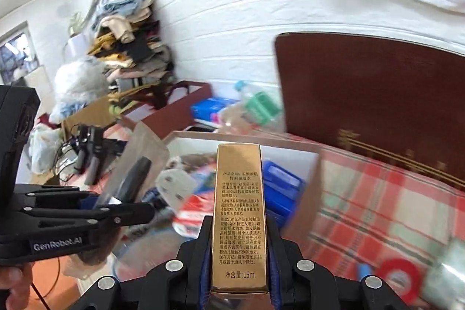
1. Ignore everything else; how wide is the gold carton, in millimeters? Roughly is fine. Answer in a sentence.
For the gold carton, the width is 23 mm.
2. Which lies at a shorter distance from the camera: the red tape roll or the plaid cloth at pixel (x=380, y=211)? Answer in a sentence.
Of the plaid cloth at pixel (x=380, y=211) and the red tape roll, the one nearer the lens is the red tape roll.
